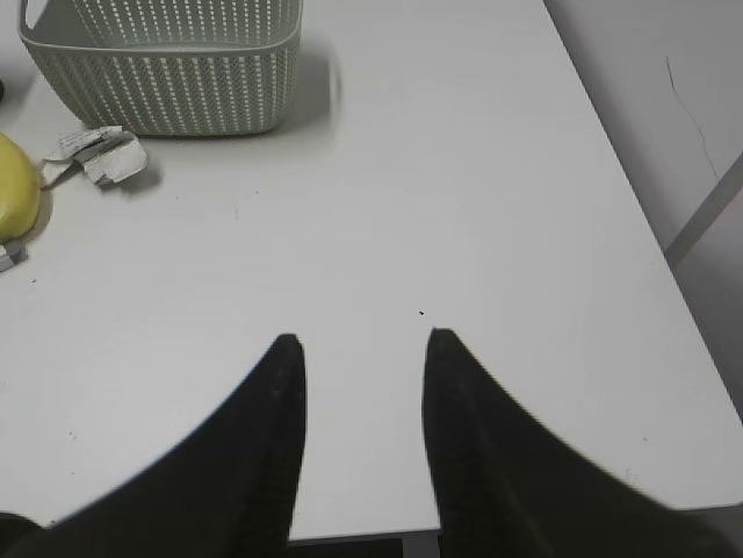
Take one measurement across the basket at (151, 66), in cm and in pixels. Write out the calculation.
Actual size ≈ 18.7 cm
Opposite edges: (40, 68), (295, 68)
Size in pixels = 295 − 40 = 255 px
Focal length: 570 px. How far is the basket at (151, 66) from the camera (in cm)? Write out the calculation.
Depth = focal length × actual size / size in pixels = 570 × 18.7 / 255 = 41.8 cm
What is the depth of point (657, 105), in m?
0.494
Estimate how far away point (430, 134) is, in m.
0.505
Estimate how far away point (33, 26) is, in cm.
44.5
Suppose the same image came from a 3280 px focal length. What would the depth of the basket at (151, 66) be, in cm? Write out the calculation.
Depth = focal length × actual size / size in pixels = 3280 × 18.7 / 255 = 240.5 cm
